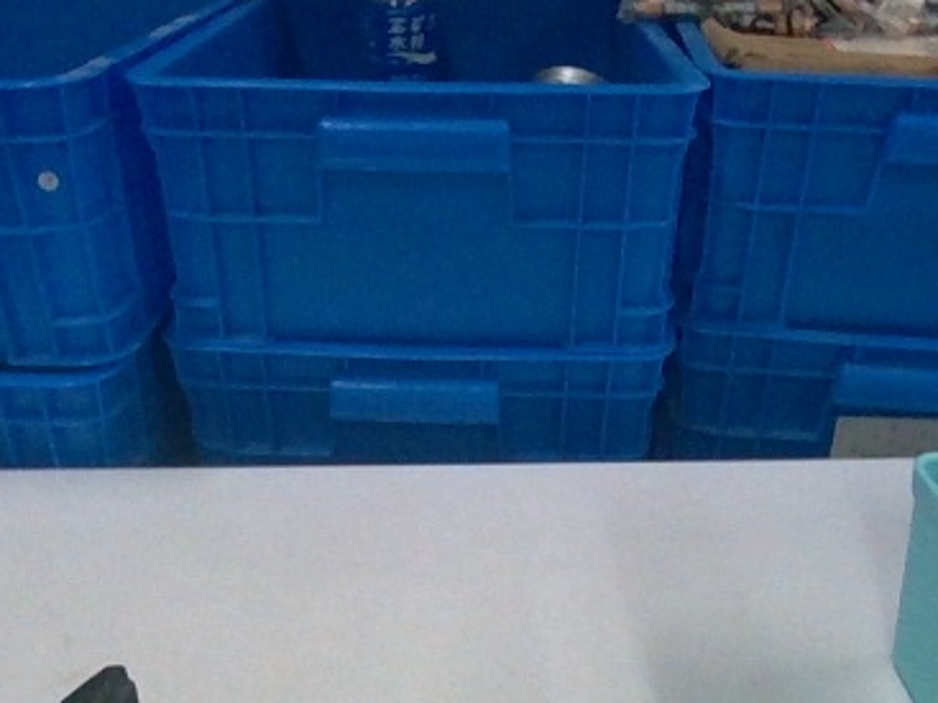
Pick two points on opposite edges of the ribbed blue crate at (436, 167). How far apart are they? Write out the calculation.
Physical size ≈ 28.9 cm
Endpoints: (159, 167), (681, 167)
Size in the image = 681 − 159 = 522 px
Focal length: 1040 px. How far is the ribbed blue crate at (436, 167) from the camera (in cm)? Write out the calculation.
Depth = focal length × physical size ÷ size in the image = 1040 × 28.9 ÷ 522 = 57.6 cm
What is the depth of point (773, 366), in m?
0.670
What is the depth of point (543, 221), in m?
0.586
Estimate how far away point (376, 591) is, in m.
0.512
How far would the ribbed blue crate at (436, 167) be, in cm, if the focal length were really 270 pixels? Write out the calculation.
Depth = focal length × physical size ÷ size in the image = 270 × 28.9 ÷ 522 = 14.9 cm
